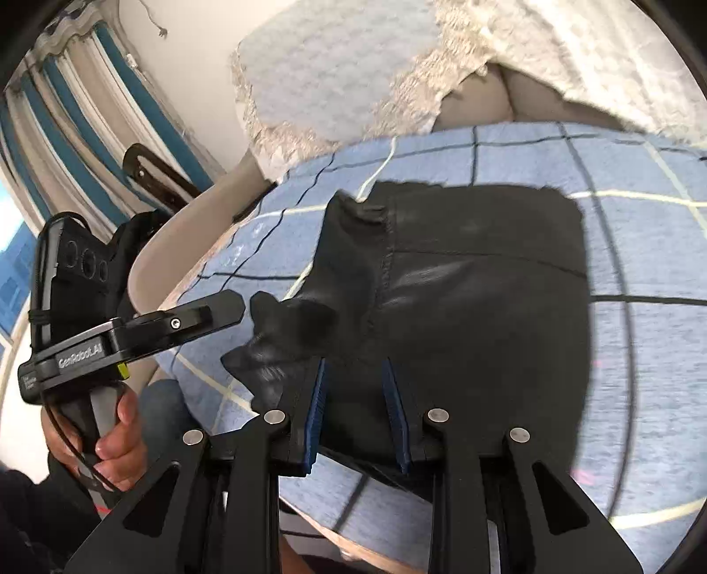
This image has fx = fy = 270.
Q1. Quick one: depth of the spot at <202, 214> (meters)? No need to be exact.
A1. 0.69 meters

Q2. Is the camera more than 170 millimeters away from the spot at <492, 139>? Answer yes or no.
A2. yes

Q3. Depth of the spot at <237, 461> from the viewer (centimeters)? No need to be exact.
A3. 6 centimeters

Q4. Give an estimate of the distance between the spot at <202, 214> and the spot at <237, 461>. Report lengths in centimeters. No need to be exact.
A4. 80 centimeters

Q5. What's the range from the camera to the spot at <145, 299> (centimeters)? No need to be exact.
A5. 58 centimeters

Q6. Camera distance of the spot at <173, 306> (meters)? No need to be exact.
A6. 0.50 meters

